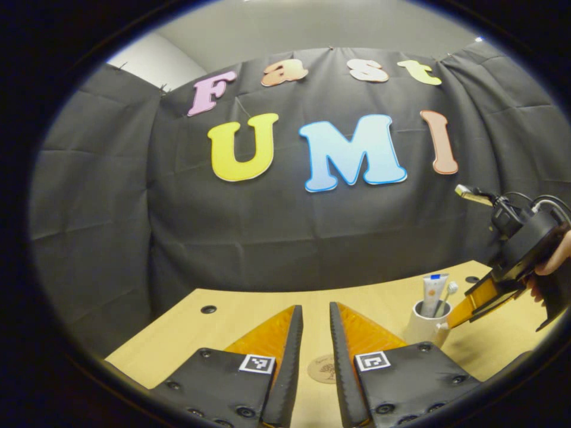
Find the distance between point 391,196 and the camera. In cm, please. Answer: 68.1 centimetres
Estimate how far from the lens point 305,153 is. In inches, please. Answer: 29.7 inches
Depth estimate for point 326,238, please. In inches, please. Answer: 28.5 inches
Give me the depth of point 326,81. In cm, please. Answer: 75.5 centimetres
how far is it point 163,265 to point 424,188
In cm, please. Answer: 136.8 centimetres
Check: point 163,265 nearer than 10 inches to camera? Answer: no
